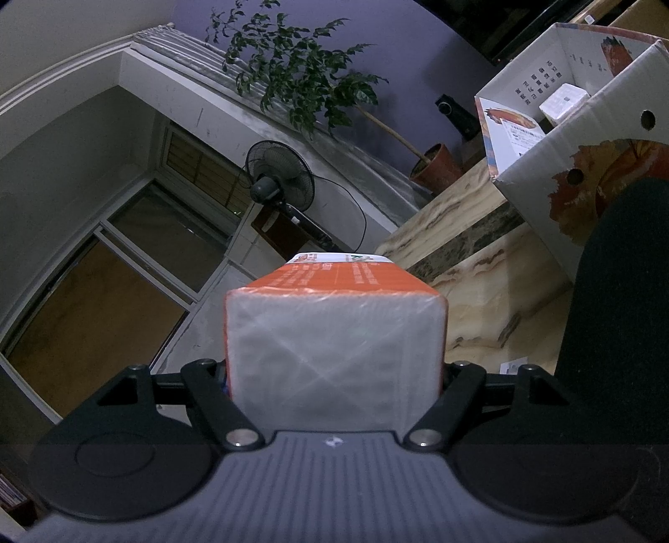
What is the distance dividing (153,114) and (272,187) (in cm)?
191.6

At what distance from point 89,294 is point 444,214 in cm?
325.1

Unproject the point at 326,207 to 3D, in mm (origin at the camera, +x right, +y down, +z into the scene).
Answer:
(-67, -389, 1784)

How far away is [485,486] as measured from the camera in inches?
1.62

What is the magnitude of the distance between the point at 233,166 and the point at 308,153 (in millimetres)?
1366

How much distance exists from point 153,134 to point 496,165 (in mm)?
3281

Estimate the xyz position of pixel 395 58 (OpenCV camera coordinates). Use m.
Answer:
(0.316, -1.201, 1.414)

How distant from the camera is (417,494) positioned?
1.68 inches

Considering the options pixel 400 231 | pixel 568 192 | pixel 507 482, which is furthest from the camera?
pixel 400 231

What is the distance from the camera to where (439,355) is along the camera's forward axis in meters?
0.08

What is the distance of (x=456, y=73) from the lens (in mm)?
1356

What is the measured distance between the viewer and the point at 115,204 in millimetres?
2715

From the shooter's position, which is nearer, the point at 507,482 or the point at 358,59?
the point at 507,482

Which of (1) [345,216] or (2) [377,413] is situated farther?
(1) [345,216]

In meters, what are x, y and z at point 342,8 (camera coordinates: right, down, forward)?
(0.022, -1.476, 1.266)

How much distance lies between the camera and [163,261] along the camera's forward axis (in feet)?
9.49

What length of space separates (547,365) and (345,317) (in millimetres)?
354

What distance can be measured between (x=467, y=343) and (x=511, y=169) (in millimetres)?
328

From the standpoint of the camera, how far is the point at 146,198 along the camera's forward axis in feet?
9.89

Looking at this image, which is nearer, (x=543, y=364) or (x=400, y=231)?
(x=543, y=364)

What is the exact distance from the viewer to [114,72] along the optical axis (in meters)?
1.41

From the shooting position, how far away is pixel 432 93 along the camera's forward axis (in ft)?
4.90

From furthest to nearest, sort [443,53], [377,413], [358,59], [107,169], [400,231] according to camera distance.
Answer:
[107,169]
[358,59]
[443,53]
[400,231]
[377,413]
